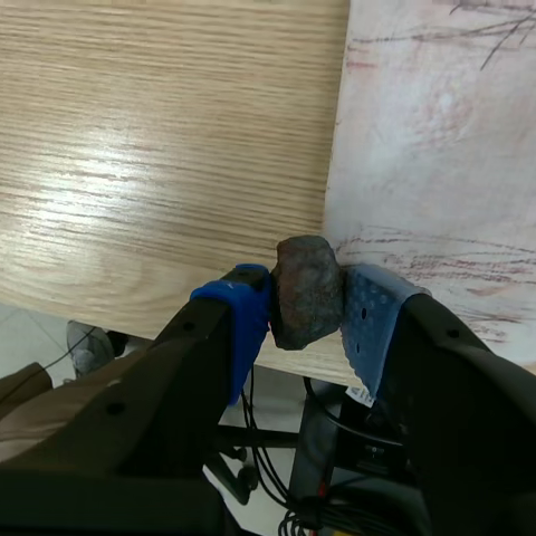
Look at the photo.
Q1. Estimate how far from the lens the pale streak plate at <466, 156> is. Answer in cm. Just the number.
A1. 10

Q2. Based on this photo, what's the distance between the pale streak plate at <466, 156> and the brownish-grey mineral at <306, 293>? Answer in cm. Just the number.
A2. 6

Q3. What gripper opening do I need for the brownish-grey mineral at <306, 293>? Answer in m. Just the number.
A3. 0.02

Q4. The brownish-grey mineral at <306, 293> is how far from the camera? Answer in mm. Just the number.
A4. 136

